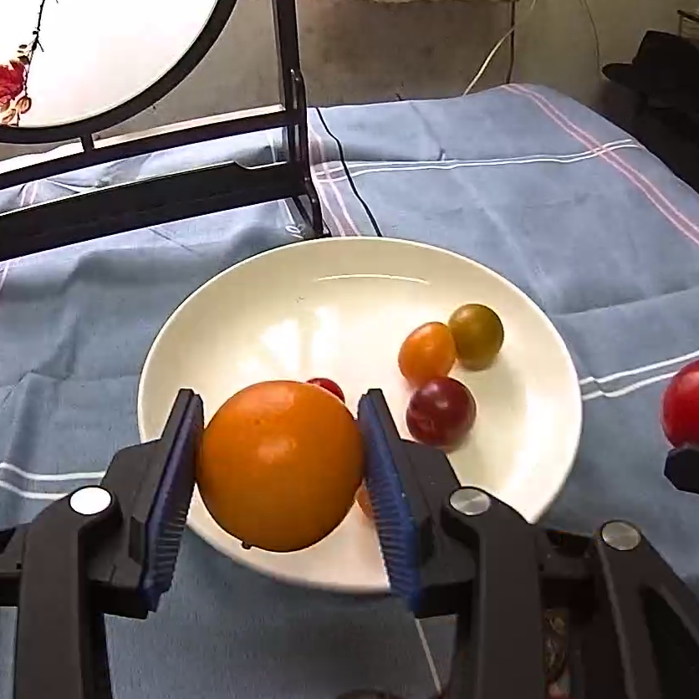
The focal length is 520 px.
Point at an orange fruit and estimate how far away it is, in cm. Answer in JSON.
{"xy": [283, 451], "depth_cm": 9.8}
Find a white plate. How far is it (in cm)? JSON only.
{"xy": [329, 307], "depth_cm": 36.2}
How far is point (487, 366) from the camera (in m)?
0.306
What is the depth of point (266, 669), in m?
0.186
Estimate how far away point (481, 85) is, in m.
1.078
